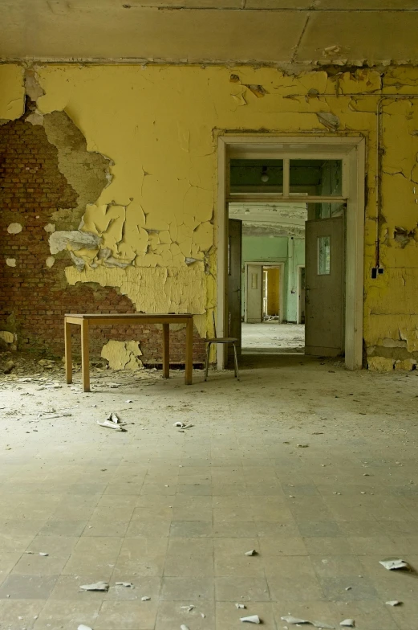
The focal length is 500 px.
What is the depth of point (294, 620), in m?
1.410
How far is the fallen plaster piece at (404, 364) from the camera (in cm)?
613.3
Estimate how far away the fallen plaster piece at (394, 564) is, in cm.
169.1
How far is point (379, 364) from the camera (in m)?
6.125
